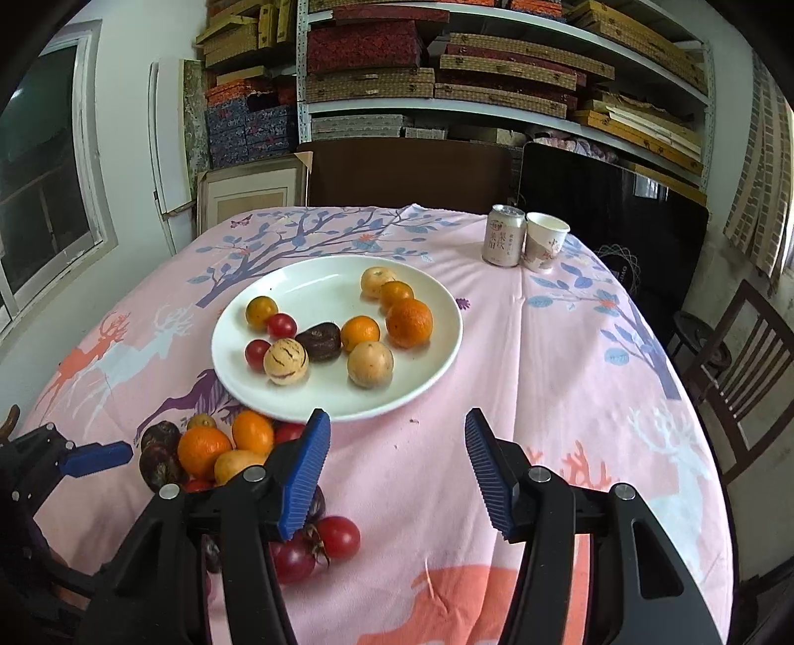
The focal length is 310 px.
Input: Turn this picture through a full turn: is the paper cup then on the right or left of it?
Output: right
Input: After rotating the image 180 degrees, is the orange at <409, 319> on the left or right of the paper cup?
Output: right
